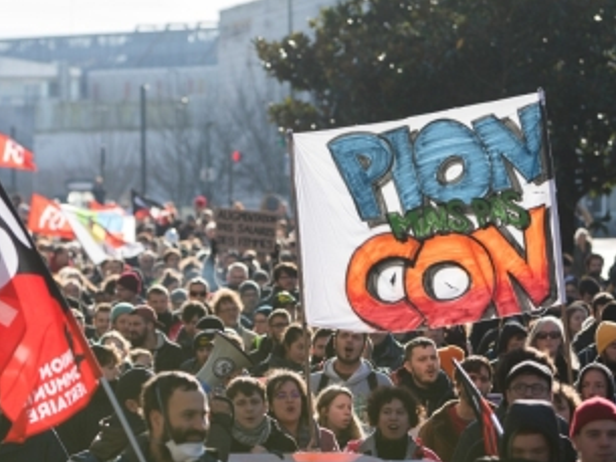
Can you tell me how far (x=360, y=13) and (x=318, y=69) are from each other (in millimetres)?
1028

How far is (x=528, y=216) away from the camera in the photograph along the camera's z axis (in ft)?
38.3

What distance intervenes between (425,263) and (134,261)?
22256 millimetres

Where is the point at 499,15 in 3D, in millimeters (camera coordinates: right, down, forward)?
(2548, -2870, 28198)

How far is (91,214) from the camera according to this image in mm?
32750

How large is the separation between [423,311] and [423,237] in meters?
0.44

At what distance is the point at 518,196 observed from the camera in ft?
38.4

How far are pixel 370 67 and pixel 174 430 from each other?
21824mm

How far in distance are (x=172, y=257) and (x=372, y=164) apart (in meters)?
16.5

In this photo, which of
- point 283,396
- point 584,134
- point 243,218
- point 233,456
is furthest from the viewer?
point 584,134

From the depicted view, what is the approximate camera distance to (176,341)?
16.4 m

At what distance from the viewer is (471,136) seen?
1177cm

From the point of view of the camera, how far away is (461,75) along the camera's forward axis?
94.6 ft

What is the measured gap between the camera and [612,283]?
85.7 feet

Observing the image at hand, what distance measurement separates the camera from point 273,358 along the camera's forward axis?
14.9 metres

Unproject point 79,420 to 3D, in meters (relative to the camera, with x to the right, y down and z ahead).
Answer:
(-1.24, 1.03, 11.52)

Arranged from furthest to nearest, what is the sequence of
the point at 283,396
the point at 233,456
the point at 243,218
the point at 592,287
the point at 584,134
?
the point at 584,134 → the point at 243,218 → the point at 592,287 → the point at 283,396 → the point at 233,456

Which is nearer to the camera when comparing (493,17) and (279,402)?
(279,402)

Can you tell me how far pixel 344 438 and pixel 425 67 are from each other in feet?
57.3

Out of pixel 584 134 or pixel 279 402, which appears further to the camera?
pixel 584 134

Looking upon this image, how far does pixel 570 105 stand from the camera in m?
28.3

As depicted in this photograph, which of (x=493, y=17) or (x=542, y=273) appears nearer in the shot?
(x=542, y=273)

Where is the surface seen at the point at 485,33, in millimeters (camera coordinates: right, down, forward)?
(2367, -2636, 28278)
